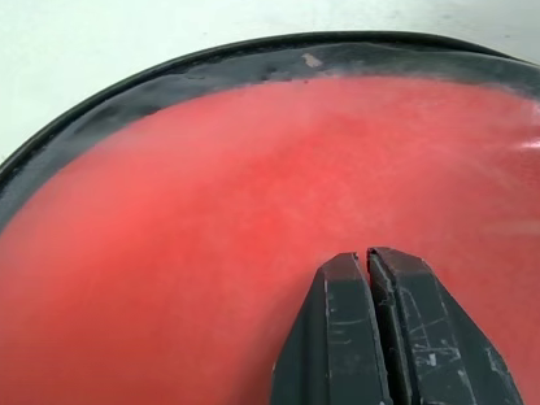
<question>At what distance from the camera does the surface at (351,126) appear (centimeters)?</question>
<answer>About 13.7 cm.</answer>
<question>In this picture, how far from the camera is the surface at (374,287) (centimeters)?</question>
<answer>About 8.7 cm.</answer>
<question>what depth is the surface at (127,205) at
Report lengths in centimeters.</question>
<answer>About 12.4 cm.</answer>
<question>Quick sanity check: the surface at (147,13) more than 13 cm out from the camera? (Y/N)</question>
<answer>Y.</answer>
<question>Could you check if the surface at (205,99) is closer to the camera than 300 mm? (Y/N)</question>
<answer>Y.</answer>
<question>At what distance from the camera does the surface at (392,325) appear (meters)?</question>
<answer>About 0.071 m.</answer>
